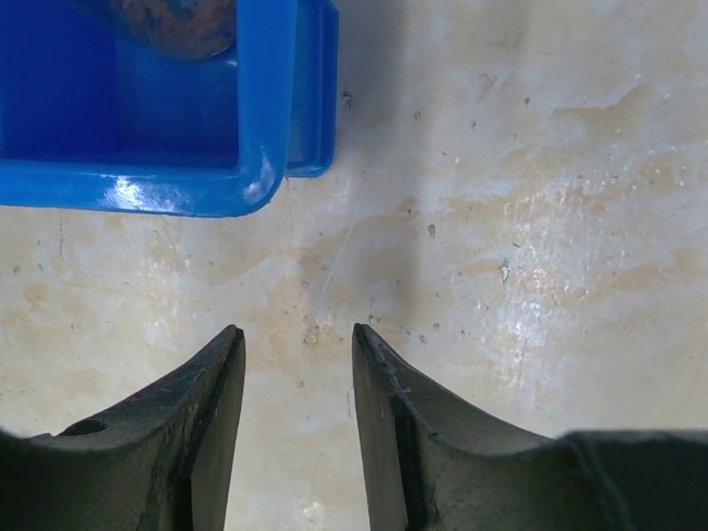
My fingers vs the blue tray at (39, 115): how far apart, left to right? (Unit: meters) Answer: Left by 0.079 meters.
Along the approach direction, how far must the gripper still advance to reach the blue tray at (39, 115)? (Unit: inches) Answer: Around 1.9 inches.
